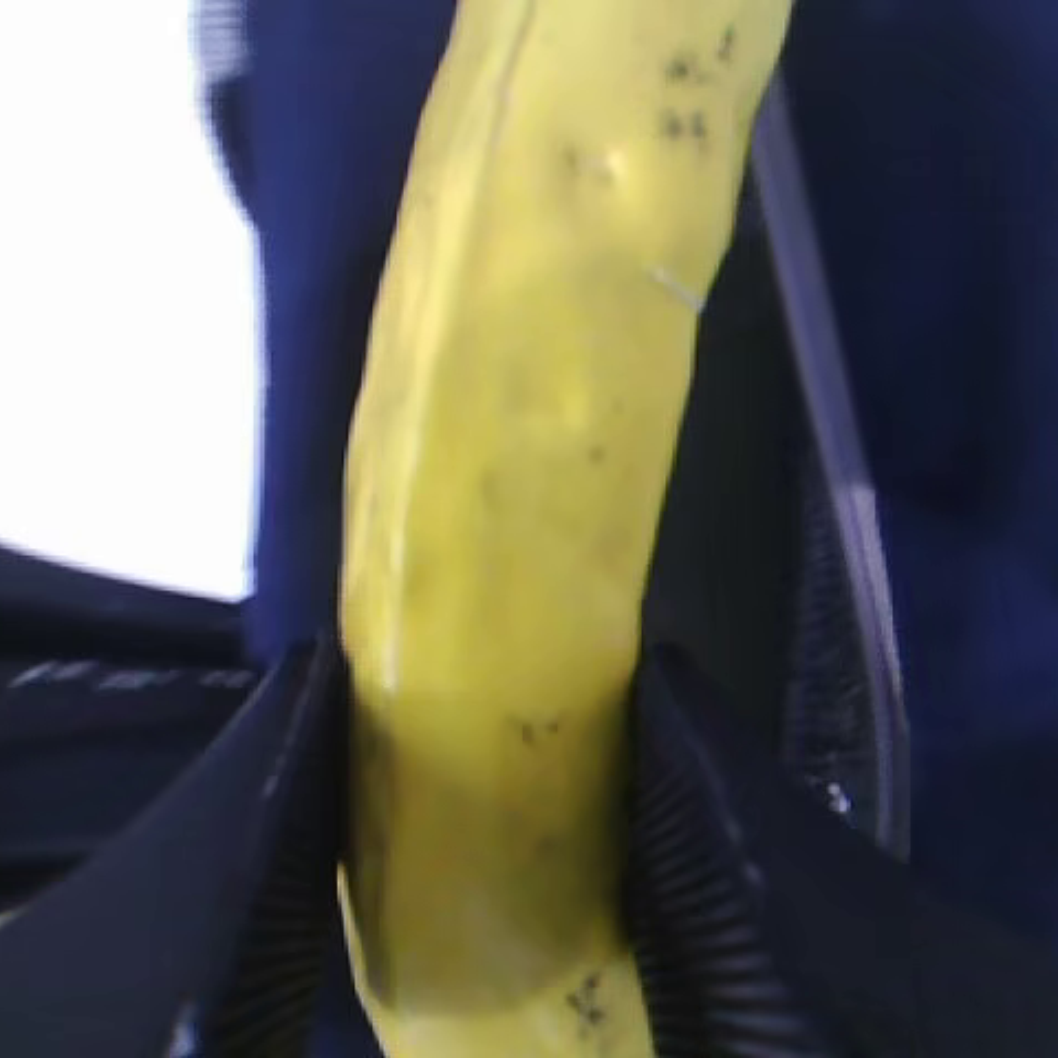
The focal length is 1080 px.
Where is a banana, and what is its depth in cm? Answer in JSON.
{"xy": [567, 208], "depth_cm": 9.7}
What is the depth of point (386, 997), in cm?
10.1
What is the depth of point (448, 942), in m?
0.100
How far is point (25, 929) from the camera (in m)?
0.068
